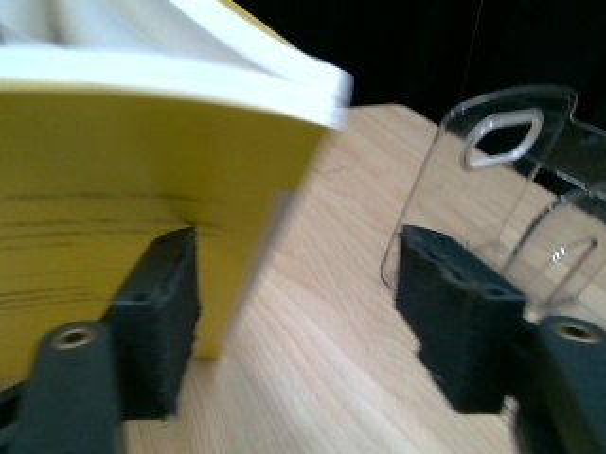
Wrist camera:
Checking: how far is the spot at pixel (421, 184) from my camera right now?
[A] 0.286 meters [B] 0.595 meters
A
Tell me how far into the scene the spot at pixel (500, 95) sits, measured from the camera.
[A] 0.573 meters [B] 0.132 meters [C] 0.063 meters [D] 0.275 meters
D
what is distance of the spot at pixel (582, 103) to the camera
[A] 1.365 meters [B] 0.928 meters [C] 0.630 meters
A
What is the direct line distance between the spot at pixel (338, 129) and the spot at pixel (421, 184)?
[A] 0.174 meters [B] 0.509 meters [C] 0.297 meters
C
What depth does the camera see the spot at pixel (245, 216) at?
[A] 0.028 meters [B] 0.047 meters [C] 0.131 meters [D] 0.078 meters
C
whats closer to the camera the spot at pixel (332, 379) or the spot at pixel (377, 248)
[A] the spot at pixel (332, 379) [B] the spot at pixel (377, 248)
A
Find the distance between the spot at pixel (338, 129) and the camera.
[A] 0.341 meters [B] 0.563 meters [C] 0.207 meters
B
Work out how far the spot at pixel (245, 216) is from the spot at pixel (500, 95).
[A] 1.982 meters [B] 0.951 meters [C] 0.457 meters [D] 0.219 meters
D
